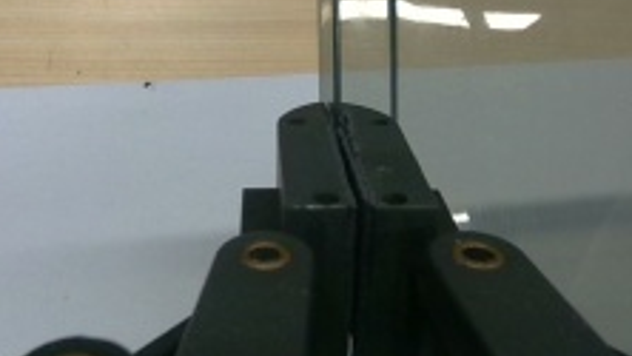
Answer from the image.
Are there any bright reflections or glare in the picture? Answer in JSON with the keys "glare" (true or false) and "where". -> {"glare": true, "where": "mostly near the top, on the clear material"}
What's the range from the camera to the point at (x=479, y=297)? Report lengths in mm. Number only. -> 66
I need to know which is nearer the camera, the spot at (x=602, y=58) or the point at (x=212, y=143). -> spot at (x=602, y=58)
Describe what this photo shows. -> A black gripper reaches up from the bottom of the view, with its two jaws close together around the edge of a clear, transparent sheet or panel. Behind it are a pale grey-white surface and a strip of light wood. Bright reflections show on the clear material at the top.
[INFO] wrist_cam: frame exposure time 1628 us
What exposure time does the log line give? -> 1628 us
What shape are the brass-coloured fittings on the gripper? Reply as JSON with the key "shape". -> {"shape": "round ring"}
